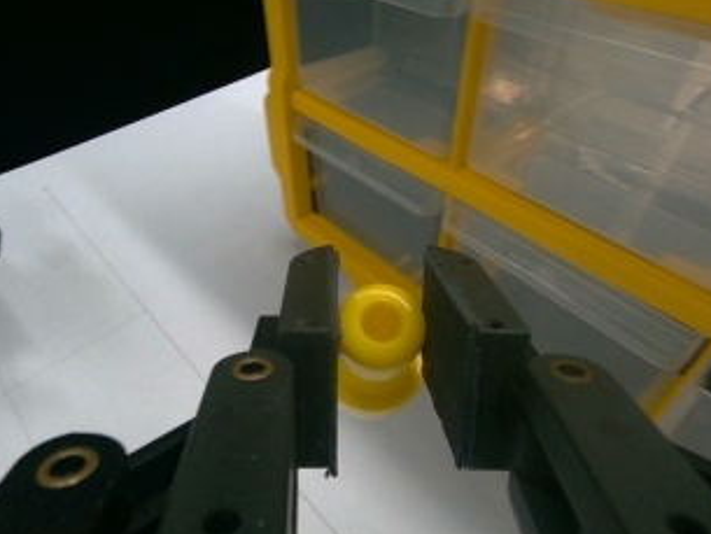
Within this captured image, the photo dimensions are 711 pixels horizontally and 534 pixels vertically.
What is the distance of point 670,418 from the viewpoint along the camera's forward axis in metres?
0.191

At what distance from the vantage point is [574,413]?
63 millimetres

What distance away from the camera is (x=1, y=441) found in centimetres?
27.0

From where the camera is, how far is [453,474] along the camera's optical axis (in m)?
0.258

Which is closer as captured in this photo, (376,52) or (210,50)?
(376,52)

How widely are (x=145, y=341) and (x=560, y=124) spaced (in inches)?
10.46

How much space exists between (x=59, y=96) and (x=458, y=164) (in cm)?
63.1

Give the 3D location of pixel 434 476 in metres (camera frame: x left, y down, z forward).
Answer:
(-0.040, 0.106, 0.258)

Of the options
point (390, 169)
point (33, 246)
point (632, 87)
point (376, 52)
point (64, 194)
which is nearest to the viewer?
point (632, 87)

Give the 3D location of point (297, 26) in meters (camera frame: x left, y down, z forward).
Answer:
(0.032, -0.133, 0.277)

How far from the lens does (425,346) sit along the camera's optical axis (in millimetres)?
98

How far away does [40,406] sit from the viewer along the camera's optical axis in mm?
285

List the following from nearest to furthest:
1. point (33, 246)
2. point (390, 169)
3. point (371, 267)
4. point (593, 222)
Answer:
point (593, 222) → point (390, 169) → point (371, 267) → point (33, 246)

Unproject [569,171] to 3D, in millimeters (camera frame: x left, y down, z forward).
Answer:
(-83, -37, 199)

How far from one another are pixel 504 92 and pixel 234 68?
0.709 metres

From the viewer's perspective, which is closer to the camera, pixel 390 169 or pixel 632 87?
pixel 632 87

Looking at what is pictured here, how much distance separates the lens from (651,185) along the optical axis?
179 millimetres

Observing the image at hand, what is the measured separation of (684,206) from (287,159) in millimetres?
227

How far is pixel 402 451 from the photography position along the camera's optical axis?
26.7 cm

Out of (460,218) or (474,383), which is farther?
(460,218)

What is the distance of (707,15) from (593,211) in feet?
0.249

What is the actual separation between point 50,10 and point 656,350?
2.359ft

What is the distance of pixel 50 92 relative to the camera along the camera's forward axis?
640 mm
